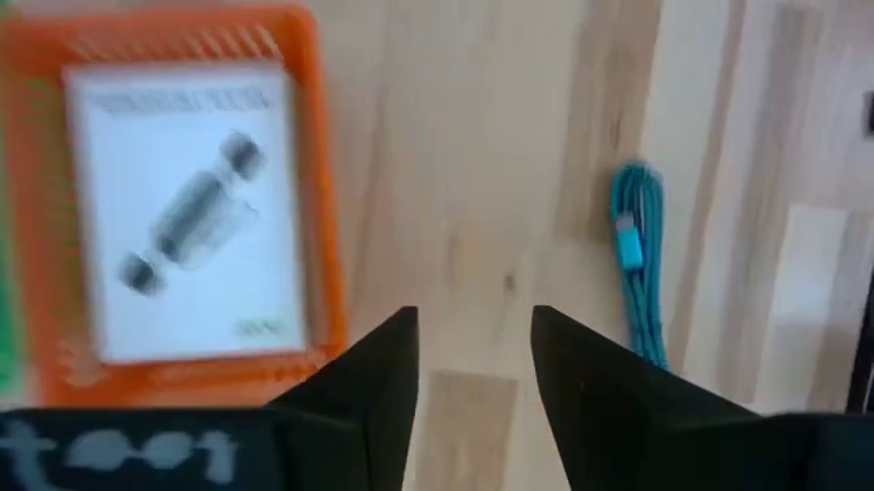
Input: How far is the white card at [185, 212] from the end of the gripper fingers? [centimetres]
Output: 14.2 cm.
Input: In a straight line, how far is the orange tray at [321, 205] from the fingertips? [centimetres]
Output: 11.3 cm.
